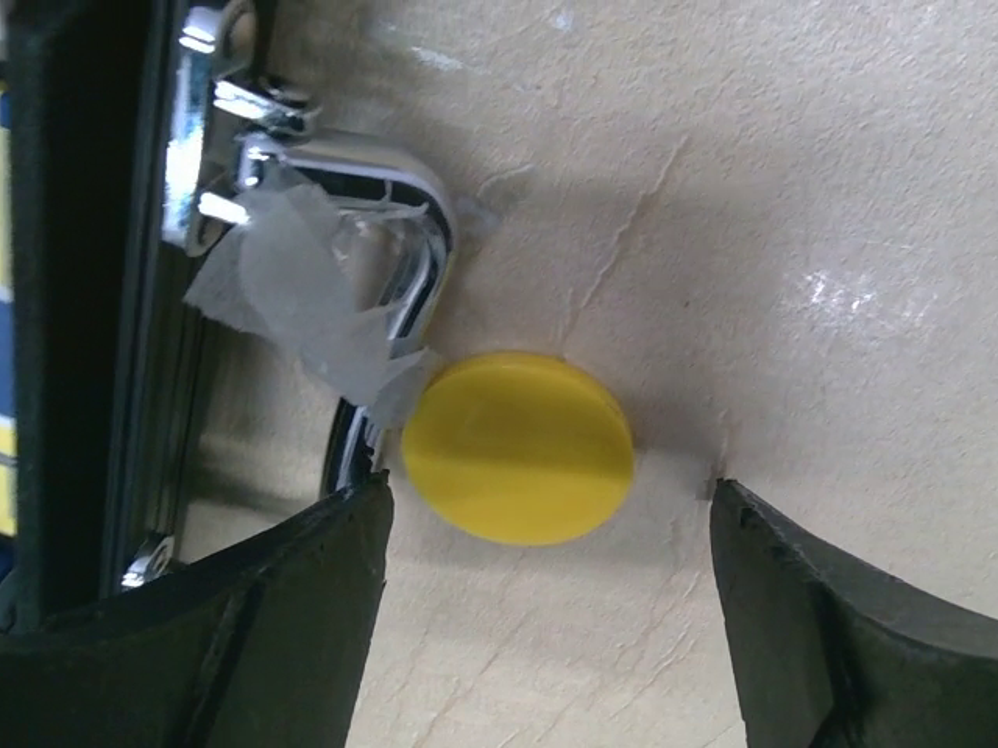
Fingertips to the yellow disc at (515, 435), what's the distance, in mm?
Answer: 17 mm
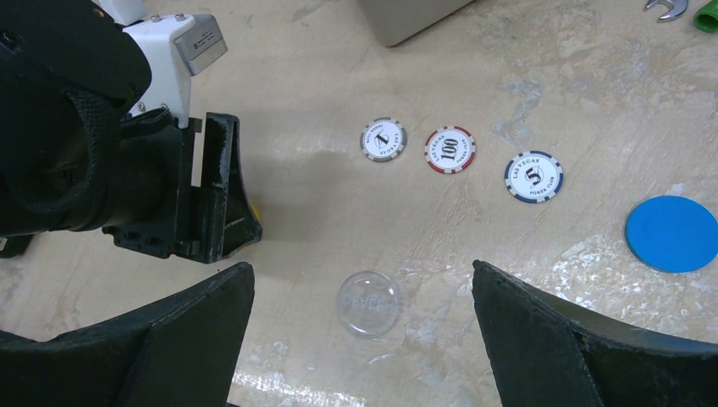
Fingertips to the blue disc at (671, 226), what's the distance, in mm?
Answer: 219 mm
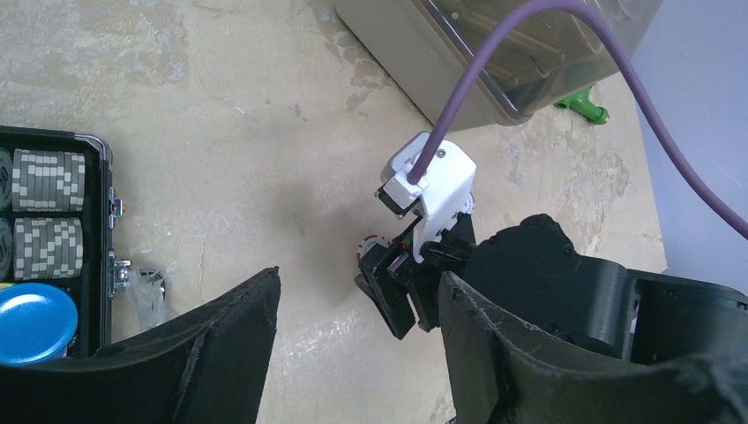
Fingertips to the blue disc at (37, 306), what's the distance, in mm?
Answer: 221 mm
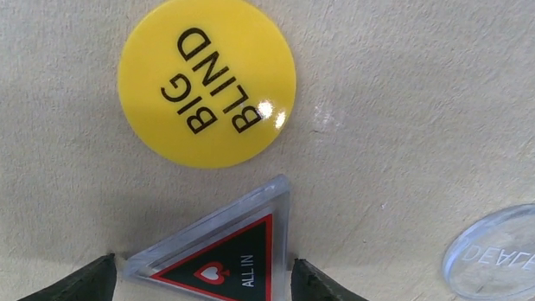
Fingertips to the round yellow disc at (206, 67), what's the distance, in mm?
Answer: 78 mm
